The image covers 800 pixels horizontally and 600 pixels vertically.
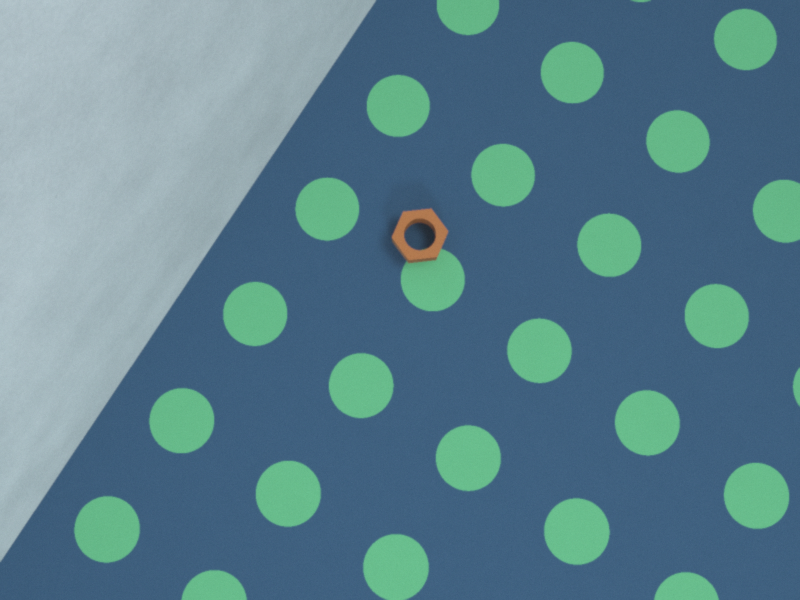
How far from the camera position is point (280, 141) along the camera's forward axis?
0.998 ft

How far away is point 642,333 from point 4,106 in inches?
7.61

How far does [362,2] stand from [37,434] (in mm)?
136

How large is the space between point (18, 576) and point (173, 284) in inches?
3.39

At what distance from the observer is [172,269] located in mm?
280

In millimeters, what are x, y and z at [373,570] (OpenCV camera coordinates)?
(-7, 70, 295)

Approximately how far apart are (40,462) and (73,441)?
1.8 centimetres

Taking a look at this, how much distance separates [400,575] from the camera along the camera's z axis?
0.295m

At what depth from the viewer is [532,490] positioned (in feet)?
0.973

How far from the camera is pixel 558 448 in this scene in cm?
29.8

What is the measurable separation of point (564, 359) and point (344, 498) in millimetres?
68

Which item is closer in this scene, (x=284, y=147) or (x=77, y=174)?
(x=77, y=174)

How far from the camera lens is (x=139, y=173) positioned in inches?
8.46

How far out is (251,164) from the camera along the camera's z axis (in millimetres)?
290

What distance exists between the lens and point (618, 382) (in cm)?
29.9

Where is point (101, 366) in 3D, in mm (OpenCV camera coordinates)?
(-71, 16, 272)

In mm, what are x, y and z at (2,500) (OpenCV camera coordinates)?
(-92, 46, 262)

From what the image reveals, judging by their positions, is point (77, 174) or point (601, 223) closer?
point (77, 174)

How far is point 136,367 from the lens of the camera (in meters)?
0.300

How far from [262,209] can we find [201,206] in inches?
1.40
